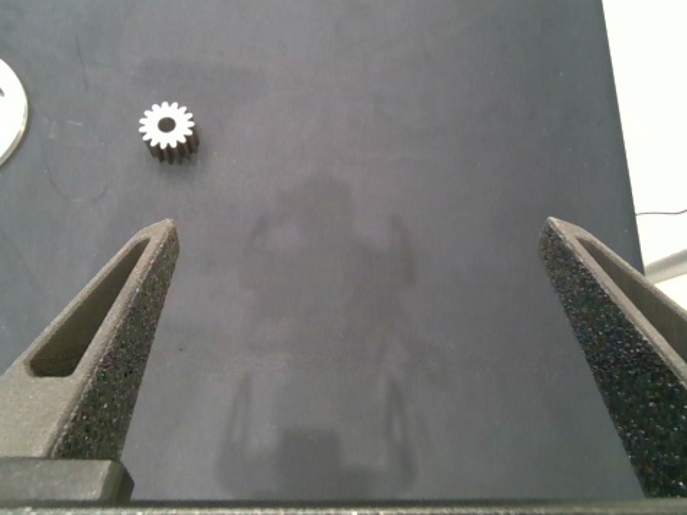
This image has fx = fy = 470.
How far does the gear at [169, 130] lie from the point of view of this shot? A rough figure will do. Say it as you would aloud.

Thirty-eight centimetres

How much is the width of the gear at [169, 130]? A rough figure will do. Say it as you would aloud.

Four centimetres

